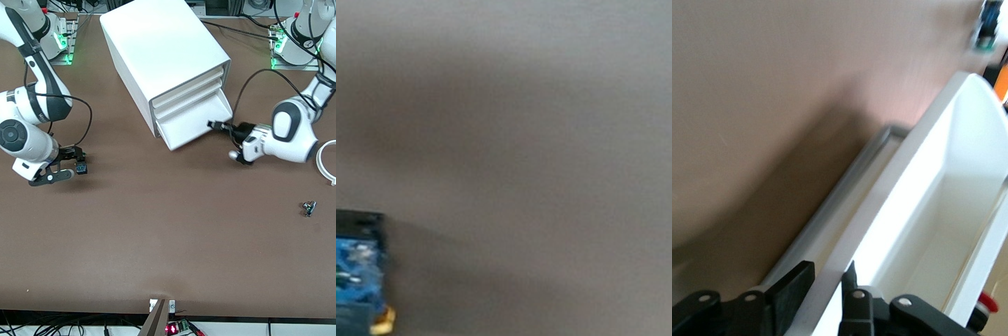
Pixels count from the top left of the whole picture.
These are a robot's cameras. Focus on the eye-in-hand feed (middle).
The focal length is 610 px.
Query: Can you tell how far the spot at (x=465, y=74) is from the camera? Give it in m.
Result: That's 0.210 m.
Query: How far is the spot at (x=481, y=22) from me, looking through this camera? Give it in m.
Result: About 0.206 m.
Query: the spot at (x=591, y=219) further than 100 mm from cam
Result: Yes.
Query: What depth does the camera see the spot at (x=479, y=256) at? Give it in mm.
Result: Roughly 228 mm from the viewpoint.
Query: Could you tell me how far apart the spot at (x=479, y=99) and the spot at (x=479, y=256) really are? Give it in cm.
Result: Roughly 5.9 cm in a straight line.
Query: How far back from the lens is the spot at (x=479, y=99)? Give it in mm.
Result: 213 mm or so.
